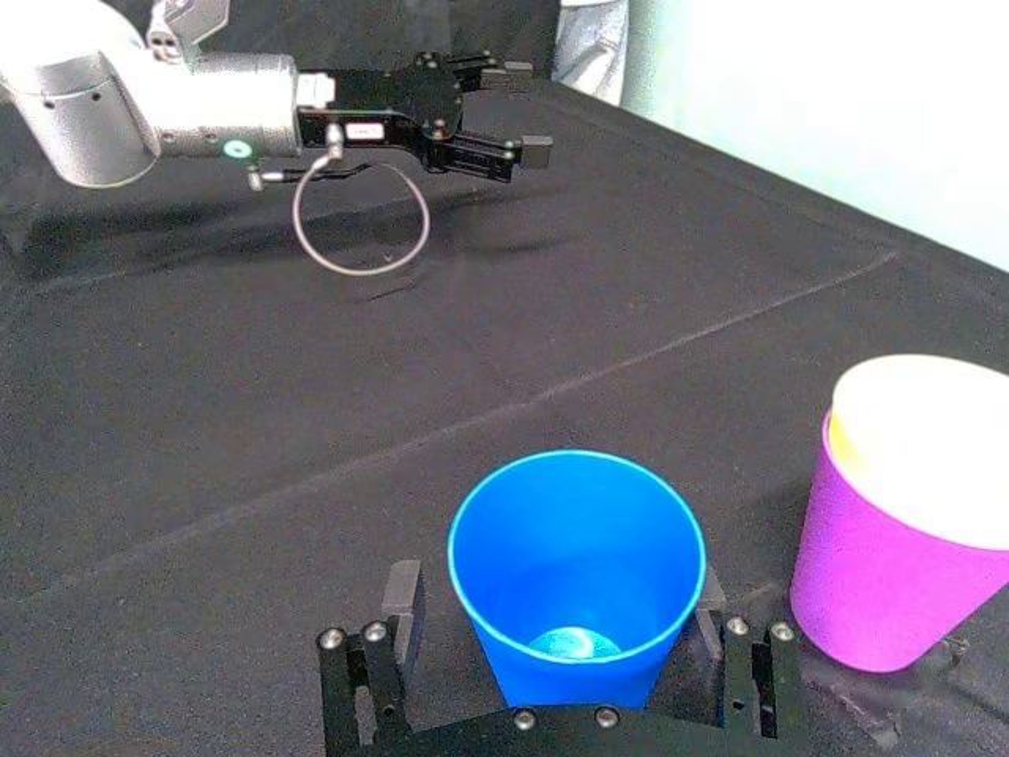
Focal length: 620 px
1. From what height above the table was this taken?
It's 8.4 in up.
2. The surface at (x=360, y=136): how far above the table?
It's 3.7 in up.
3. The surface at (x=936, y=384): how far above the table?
Its height is 3.7 in.
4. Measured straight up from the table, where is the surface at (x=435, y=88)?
It's 4.4 in up.
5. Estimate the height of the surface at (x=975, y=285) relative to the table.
It's 0.0 in up.
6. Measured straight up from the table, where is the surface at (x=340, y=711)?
It's 3.3 in up.
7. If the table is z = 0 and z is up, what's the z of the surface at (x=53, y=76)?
It's 5.5 in up.
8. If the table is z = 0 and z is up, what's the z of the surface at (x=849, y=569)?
Its height is 2.0 in.
